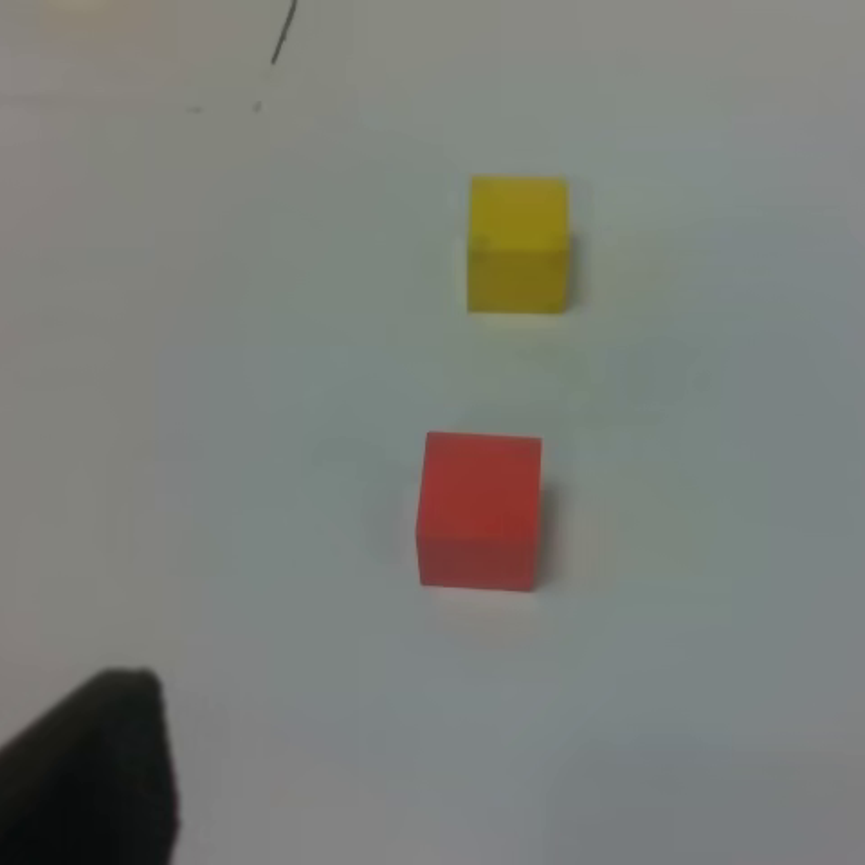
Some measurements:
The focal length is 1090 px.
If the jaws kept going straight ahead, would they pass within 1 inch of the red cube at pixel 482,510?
No
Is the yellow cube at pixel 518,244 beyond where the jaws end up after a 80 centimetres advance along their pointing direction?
No
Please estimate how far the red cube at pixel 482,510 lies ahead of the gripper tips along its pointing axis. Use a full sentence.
Looking down the gripper's axis, the fingertips are behind the red cube at pixel 482,510 by 225 millimetres.
